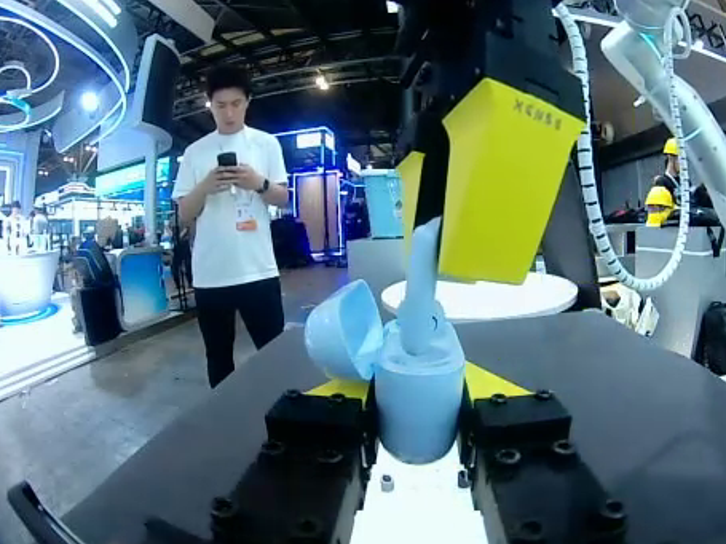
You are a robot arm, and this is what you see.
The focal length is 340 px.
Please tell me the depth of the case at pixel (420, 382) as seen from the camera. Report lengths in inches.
It's about 3.4 inches away.
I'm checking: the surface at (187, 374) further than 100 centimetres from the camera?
Yep
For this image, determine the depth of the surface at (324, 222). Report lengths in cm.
It's 542.3 centimetres away.
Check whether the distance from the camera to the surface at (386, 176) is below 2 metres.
Yep
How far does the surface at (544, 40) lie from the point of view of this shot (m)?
Estimated at 0.052 metres.
